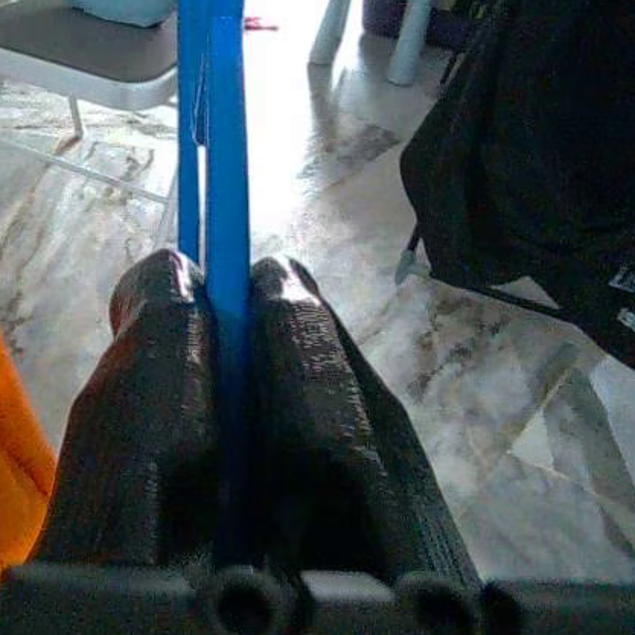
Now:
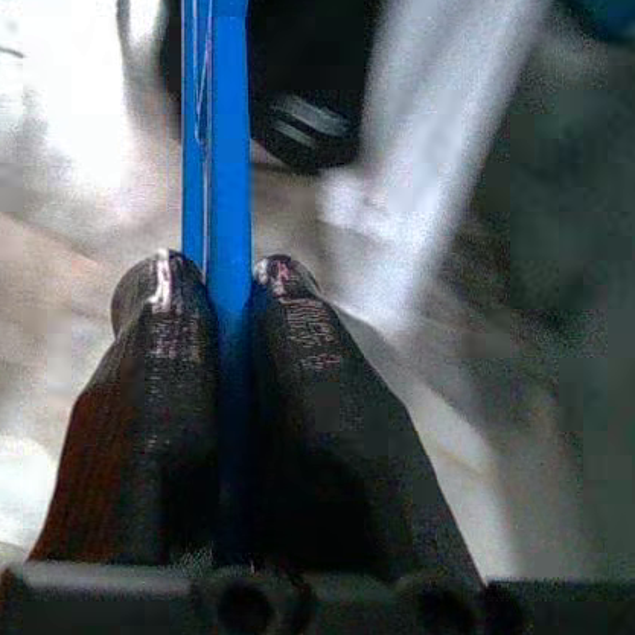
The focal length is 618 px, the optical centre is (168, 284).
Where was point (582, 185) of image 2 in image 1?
out of view
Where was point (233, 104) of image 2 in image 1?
moved
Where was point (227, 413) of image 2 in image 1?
on the gripper
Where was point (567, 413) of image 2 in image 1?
out of view
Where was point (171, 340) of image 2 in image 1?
on the gripper
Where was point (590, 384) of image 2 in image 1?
out of view
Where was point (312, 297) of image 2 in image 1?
on the gripper
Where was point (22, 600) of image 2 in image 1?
on the gripper
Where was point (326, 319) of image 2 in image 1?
on the gripper
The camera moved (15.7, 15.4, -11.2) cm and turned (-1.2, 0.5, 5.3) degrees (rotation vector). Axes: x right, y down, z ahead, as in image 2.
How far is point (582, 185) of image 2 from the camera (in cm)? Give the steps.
Match in image 1: out of view, so can't triangulate
Depth by eye: about 87.6 cm
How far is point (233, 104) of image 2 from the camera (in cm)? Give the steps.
Match in image 1: it moved, so can't triangulate
Depth by eye: about 9.5 cm
